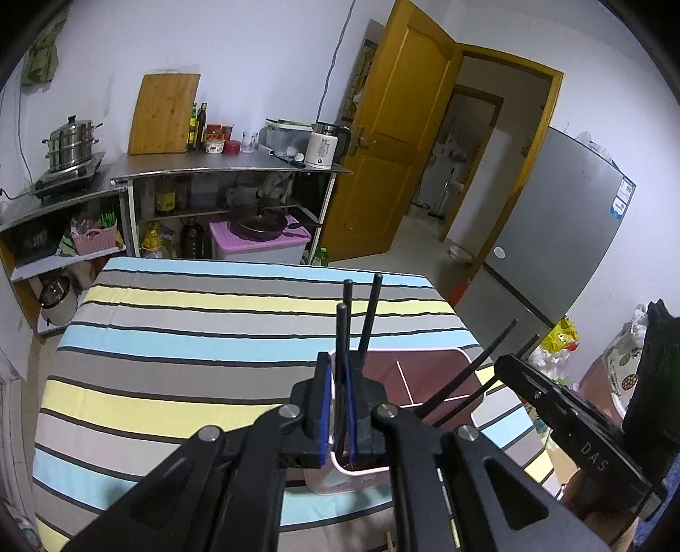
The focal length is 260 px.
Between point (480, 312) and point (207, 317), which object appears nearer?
point (207, 317)

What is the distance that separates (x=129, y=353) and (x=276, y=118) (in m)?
1.50

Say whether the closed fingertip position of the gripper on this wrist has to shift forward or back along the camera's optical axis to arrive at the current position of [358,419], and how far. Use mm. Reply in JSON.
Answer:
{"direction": "back", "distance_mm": 54}

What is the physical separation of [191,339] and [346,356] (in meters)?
0.28

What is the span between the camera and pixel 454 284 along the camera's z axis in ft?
7.31

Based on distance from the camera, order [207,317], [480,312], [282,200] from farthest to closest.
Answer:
[282,200], [480,312], [207,317]

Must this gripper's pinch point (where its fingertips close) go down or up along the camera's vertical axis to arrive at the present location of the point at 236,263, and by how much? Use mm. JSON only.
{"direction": "up", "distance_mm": 91}

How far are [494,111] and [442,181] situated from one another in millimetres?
1540

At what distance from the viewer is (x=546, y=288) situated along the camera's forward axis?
2.880 ft

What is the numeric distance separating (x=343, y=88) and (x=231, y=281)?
162.5 cm

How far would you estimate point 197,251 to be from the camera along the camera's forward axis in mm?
1371

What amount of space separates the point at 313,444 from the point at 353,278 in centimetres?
49.7

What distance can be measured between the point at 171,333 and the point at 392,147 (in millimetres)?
1675

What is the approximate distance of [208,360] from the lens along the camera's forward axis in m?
0.30

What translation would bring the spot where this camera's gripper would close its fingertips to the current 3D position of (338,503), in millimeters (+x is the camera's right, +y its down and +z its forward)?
(3, 187, 77)

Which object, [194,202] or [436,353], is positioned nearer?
[436,353]

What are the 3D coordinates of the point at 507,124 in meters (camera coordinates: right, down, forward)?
(1.833, -1.795, 1.914)

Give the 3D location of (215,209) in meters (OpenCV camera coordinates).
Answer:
(-0.658, -0.447, 1.273)

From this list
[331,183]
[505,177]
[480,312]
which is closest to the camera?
[480,312]

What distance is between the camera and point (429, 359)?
23.9cm

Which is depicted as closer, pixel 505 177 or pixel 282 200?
pixel 282 200

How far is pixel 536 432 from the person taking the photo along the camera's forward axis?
0.31m

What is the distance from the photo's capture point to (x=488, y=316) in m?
1.13

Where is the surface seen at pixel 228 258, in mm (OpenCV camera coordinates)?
(-527, -162, 1204)

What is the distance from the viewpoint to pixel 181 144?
981mm

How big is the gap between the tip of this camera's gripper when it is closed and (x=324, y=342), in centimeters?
25.2

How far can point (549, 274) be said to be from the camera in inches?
33.57
